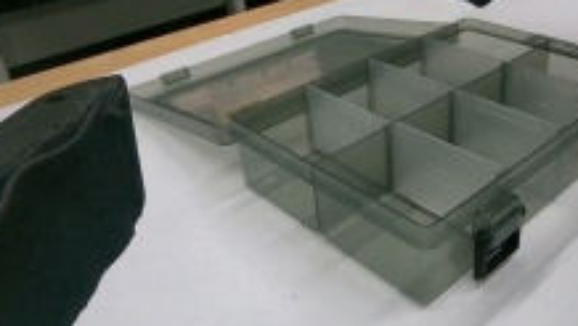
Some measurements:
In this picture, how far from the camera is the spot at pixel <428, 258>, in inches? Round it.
8 in
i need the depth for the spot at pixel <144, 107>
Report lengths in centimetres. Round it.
39 cm
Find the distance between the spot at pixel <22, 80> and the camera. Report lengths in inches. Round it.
19 in
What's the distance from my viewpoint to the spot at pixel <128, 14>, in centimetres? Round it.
170 cm
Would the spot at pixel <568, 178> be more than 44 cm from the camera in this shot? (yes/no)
no
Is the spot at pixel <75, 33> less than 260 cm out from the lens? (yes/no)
yes
